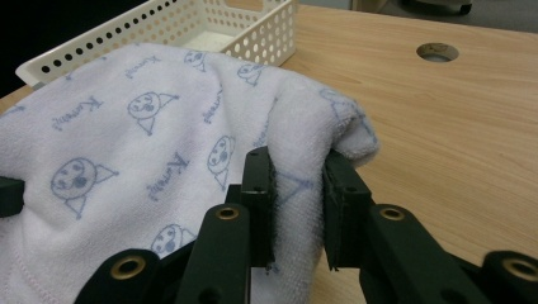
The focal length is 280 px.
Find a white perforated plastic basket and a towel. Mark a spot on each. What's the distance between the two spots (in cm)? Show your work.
White perforated plastic basket: pixel (197, 24), depth ≈ 47.5 cm
Towel: pixel (127, 141), depth ≈ 14.3 cm
Gap in the image plane ≈ 22.0 cm
Depth gap = 47.5 - 14.3 = 33.2 cm
Distance = √(gap in the image plane² + depth gap²) = √(22.0² + 33.2²) = 39.8 cm
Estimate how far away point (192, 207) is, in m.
0.126
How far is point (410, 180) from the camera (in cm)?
24.1
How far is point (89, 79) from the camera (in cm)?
16.9
